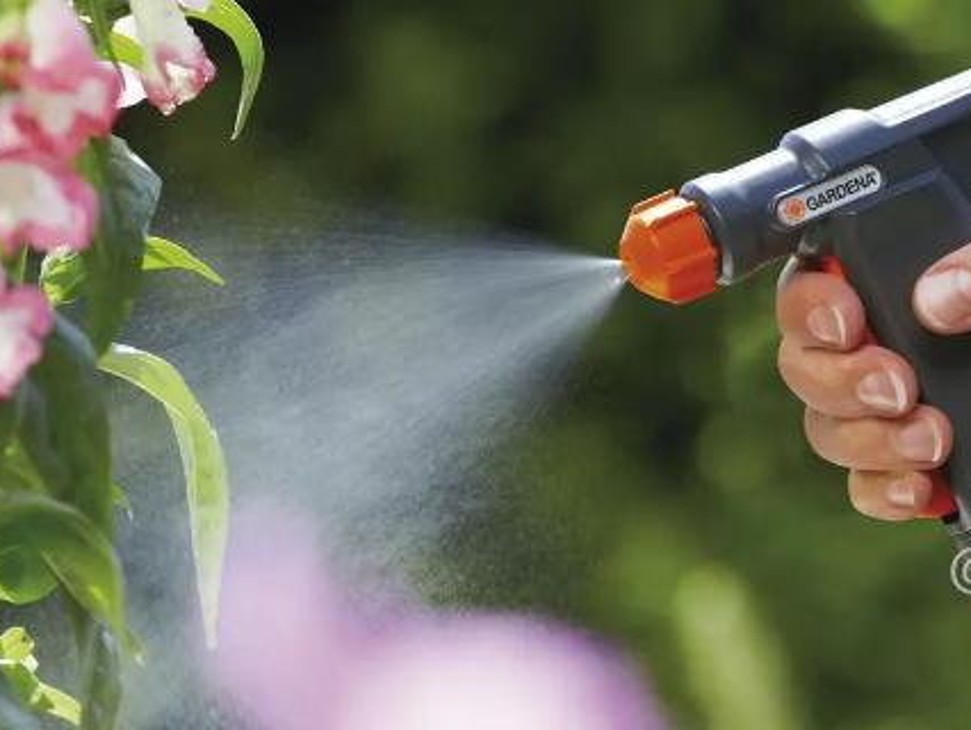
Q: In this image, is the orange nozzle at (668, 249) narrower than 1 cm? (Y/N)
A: N.
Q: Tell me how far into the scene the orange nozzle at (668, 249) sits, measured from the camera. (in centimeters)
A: Around 106.1 cm.
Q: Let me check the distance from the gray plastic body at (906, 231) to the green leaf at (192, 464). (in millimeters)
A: Around 256 mm.
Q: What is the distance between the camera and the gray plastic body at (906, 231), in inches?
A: Around 43.1 in.
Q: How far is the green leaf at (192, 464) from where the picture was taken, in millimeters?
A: Around 964 mm.
